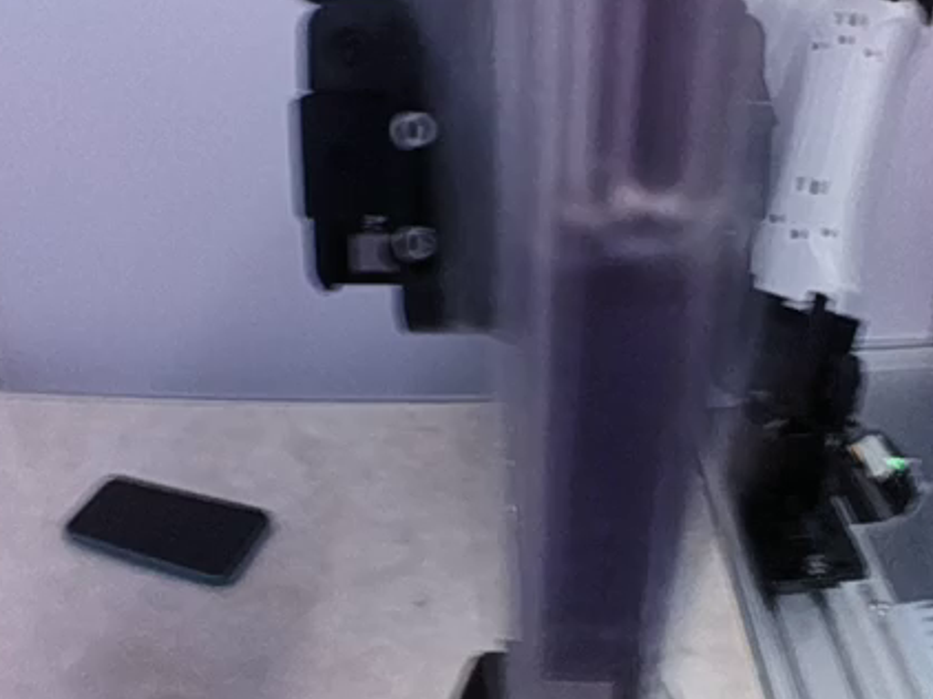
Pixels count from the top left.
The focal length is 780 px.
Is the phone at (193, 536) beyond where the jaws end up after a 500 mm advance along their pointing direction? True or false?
False.

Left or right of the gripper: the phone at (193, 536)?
Left.

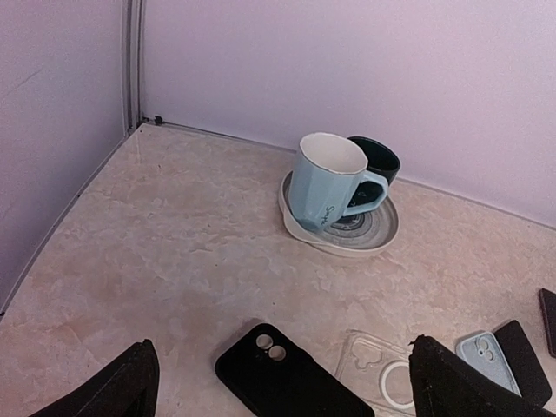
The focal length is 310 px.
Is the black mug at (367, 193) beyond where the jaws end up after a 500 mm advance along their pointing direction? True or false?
False.

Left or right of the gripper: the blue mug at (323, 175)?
Right.

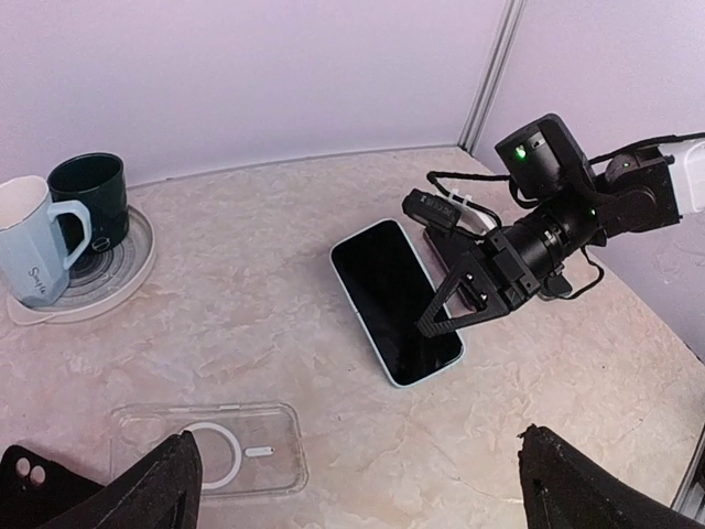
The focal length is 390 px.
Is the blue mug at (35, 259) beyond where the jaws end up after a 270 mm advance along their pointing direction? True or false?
False.

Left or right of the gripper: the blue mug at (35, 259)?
Left.

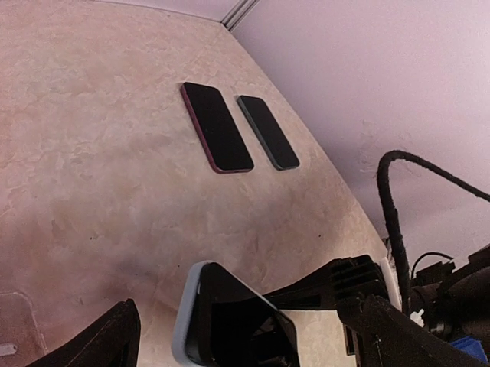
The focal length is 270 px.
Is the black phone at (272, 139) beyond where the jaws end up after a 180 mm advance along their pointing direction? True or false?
True.

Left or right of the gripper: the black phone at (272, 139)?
Right.

